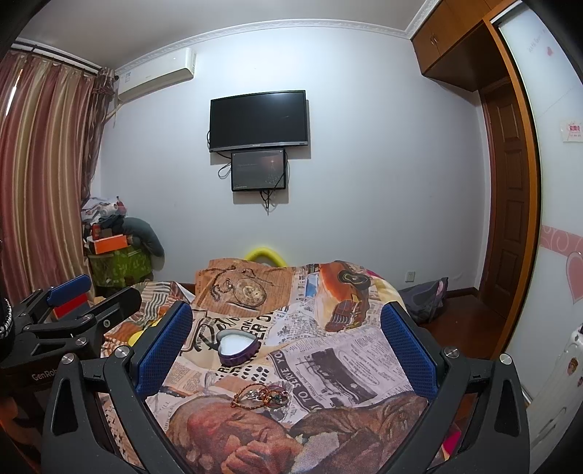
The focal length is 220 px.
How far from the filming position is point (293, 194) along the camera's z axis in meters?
1.611

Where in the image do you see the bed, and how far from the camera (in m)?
(328, 350), 0.445 m

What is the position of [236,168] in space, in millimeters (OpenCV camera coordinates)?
(-343, -518, 1528)

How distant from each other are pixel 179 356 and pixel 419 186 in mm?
1841

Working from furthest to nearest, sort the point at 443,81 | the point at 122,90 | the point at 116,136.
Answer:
the point at 116,136, the point at 122,90, the point at 443,81

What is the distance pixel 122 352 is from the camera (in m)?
0.064

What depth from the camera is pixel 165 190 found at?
1669 millimetres

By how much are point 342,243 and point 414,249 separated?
0.624m

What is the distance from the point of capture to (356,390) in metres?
0.321

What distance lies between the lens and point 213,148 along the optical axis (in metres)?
1.513

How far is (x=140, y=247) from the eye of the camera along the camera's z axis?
1.608 meters

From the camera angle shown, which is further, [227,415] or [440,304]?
[440,304]

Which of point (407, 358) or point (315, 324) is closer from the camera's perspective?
point (407, 358)

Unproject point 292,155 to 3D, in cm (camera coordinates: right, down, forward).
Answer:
(6.1, -62.0, 155.1)

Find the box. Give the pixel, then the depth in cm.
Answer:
(237, 346), 46.4 cm

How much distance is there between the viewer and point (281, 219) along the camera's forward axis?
1.656 m

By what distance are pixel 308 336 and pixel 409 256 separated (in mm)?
1508

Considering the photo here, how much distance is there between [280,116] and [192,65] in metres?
0.986

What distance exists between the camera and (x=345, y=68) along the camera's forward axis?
53.48 inches
